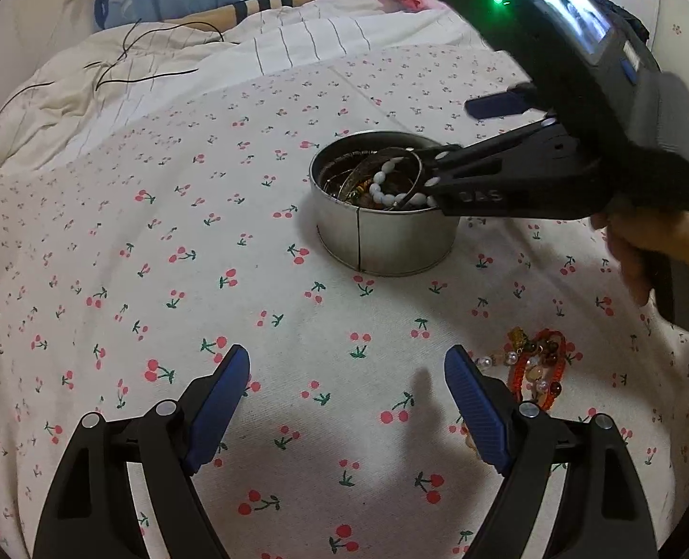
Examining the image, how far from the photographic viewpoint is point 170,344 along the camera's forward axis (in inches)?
5.48

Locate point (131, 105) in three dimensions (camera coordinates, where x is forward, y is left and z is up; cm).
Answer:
(35.8, 39.1, 31.5)

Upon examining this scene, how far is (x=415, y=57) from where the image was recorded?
1.176 feet

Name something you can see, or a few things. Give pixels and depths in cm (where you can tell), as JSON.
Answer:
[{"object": "white bead bracelet", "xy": [385, 186]}, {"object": "black cable", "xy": [147, 78]}, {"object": "striped white duvet", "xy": [300, 43], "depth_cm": 41.9}, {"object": "round metal tin", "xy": [385, 243], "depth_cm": 15.0}]

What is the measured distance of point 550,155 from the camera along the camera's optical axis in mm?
81

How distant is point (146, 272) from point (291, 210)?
11.2 centimetres

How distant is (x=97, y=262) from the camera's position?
0.550 ft

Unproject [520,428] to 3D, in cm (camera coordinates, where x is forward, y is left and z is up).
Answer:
(6.5, -5.0, -4.3)

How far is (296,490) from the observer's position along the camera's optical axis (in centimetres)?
10.4

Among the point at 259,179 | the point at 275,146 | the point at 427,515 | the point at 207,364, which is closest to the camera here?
the point at 427,515

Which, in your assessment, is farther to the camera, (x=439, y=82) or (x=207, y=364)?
(x=439, y=82)

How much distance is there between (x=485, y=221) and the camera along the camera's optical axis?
189mm

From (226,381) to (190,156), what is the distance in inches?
9.32

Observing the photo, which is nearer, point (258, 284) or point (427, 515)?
point (427, 515)

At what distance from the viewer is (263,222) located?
192 mm

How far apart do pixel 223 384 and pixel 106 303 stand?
137 millimetres

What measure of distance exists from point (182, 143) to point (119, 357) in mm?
229

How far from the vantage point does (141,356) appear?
0.440 feet
